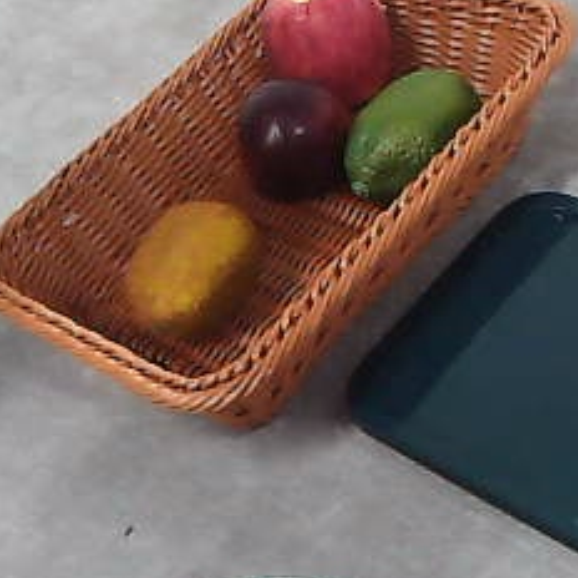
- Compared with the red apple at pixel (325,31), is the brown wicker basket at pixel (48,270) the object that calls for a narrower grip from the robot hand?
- no
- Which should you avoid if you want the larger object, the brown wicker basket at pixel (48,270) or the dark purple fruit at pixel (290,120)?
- the dark purple fruit
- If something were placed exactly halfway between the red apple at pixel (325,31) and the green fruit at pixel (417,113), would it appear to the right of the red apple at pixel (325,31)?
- yes
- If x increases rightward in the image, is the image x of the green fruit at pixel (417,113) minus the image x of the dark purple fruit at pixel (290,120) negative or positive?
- positive
